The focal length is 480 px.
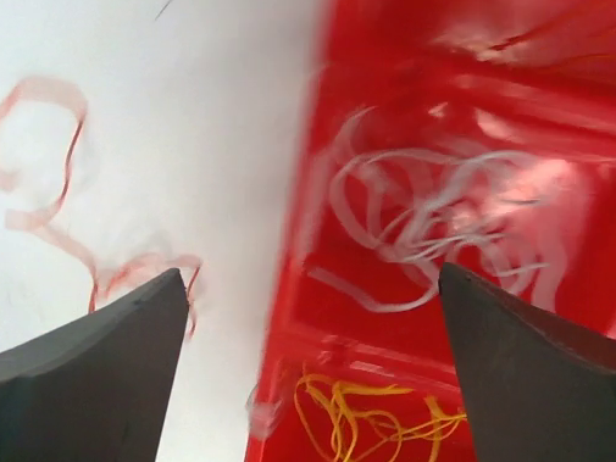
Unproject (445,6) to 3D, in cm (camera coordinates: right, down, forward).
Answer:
(6.4, -10.3, 21.5)

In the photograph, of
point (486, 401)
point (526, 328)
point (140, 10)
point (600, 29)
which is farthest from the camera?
point (140, 10)

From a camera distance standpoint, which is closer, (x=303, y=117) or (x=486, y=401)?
(x=486, y=401)

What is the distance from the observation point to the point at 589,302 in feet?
0.80

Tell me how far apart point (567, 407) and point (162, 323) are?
9.5 centimetres

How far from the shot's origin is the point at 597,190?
23.0 cm

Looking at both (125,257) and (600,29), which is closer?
(600,29)

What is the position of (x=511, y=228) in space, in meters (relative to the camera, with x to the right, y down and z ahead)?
(0.106, -0.001, 0.245)

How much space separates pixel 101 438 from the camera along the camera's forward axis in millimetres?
91

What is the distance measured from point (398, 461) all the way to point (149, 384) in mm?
222

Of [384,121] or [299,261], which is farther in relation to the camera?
[384,121]

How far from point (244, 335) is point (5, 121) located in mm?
205

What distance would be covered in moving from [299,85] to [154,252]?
0.15 metres

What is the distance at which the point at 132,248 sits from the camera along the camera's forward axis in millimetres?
317

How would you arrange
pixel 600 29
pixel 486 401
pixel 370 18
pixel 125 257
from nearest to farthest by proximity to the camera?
pixel 486 401, pixel 370 18, pixel 600 29, pixel 125 257

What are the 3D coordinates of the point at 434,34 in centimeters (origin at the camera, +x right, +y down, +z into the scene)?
(6.0, -9.3, 22.1)

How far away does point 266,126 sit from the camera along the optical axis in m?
0.27

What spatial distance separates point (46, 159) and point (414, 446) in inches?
11.62

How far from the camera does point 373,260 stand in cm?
25.5

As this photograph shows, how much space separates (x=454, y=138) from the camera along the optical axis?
0.23 metres

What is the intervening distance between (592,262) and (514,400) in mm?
179

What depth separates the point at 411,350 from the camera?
215 millimetres

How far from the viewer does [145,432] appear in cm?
11.4
